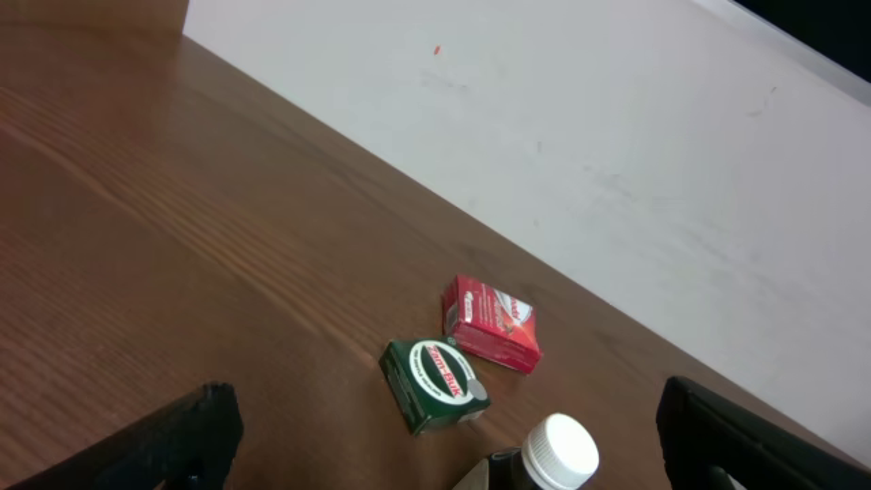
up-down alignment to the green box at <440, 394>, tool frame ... Down 15.1 cm.
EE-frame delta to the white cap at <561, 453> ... Right 5.3 cm / down 9.4 cm / forward 6.2 cm.
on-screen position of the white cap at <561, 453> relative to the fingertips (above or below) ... Below.
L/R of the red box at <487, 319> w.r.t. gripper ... Right.
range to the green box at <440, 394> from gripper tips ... 21.6 cm.
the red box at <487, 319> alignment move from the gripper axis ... Right 4.1 cm / down 15.4 cm.
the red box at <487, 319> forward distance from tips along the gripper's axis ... 24.6 cm.
